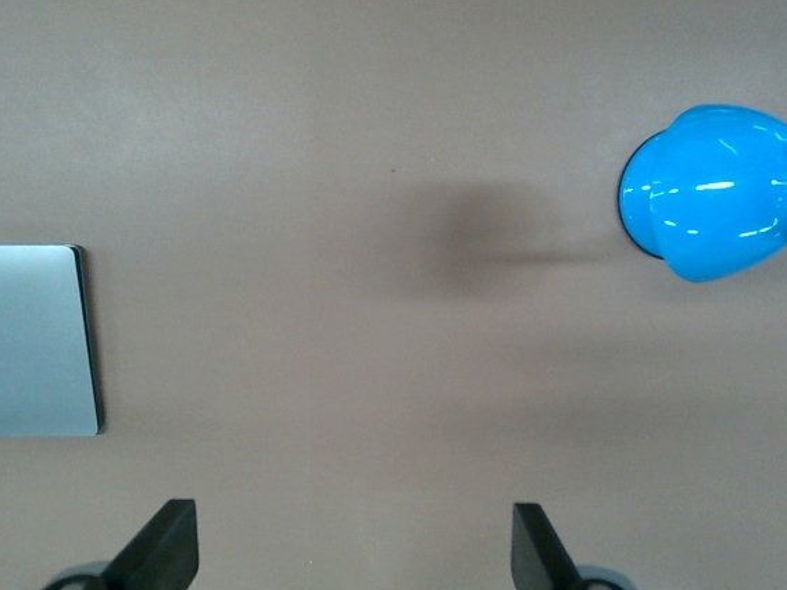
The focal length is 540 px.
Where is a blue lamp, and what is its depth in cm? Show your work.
Location: (726, 185)
Opposite edges: (727, 106), (727, 274)
Size in pixels = 274 - 106 = 168 px
Real size ≈ 10.5 cm
Distance = focal length * real size / size in pixels = 540 * 10.5 / 168 = 33.8 cm
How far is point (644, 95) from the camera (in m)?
0.554
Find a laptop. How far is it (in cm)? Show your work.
Location: (20, 344)
Opposite edges: (24, 245), (24, 435)
Size in pixels = 435 - 245 = 190 px
Real size ≈ 21.3 cm
Distance = focal length * real size / size in pixels = 540 * 21.3 / 190 = 60.5 cm
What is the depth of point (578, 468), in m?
0.634
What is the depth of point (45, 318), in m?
0.570
